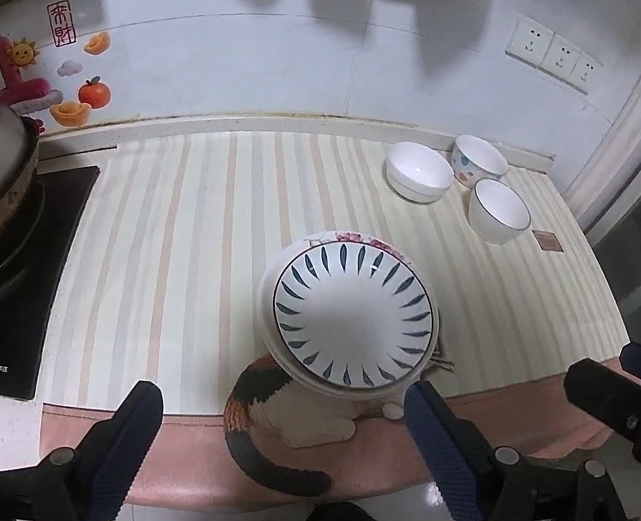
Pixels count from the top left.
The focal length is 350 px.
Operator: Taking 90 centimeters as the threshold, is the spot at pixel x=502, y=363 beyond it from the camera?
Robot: no
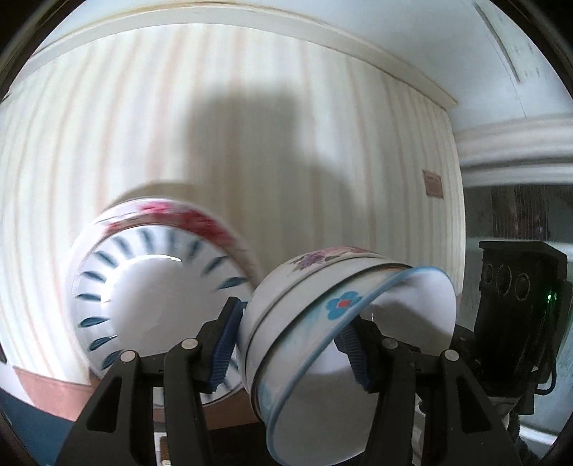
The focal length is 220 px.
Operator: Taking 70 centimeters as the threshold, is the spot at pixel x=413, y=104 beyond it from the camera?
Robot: no
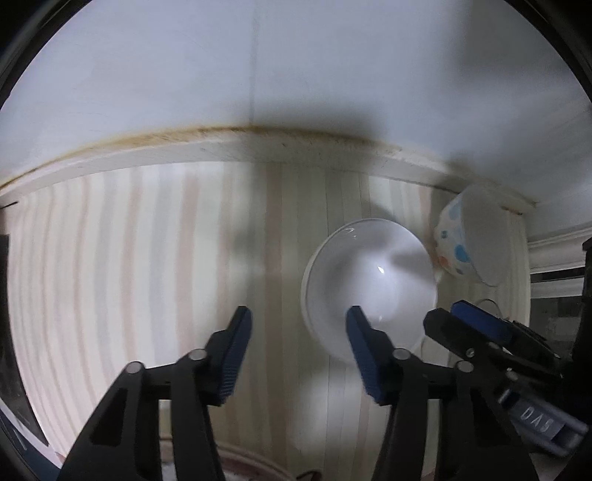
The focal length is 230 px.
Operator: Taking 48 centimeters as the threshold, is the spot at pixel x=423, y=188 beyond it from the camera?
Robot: no
